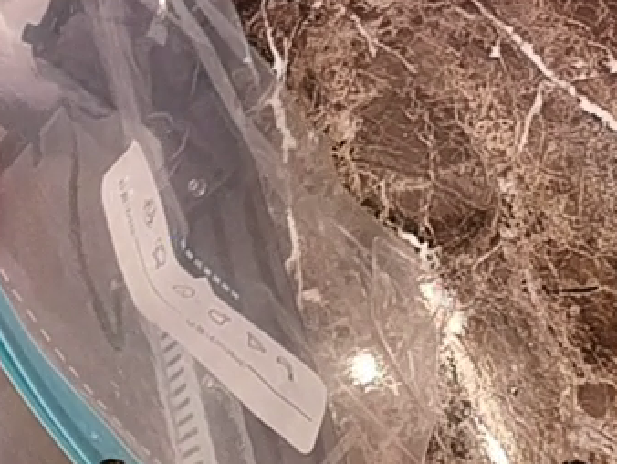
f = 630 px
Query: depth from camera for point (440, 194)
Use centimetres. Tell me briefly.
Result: The distance from the camera to point (440, 194) is 32.1 cm.
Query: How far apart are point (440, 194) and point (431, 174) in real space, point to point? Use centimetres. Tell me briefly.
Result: In the real scene, point (440, 194) and point (431, 174) are separated by 1.4 cm, point to point.
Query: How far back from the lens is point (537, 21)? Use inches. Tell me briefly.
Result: The depth of point (537, 21) is 12.3 in.
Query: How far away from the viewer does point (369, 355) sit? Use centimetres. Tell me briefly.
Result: The camera sees point (369, 355) at a depth of 31.9 cm.
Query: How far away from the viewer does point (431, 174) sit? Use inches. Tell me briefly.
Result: From the viewpoint of this photo, point (431, 174) is 12.9 in away.
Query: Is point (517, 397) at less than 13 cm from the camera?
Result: nope
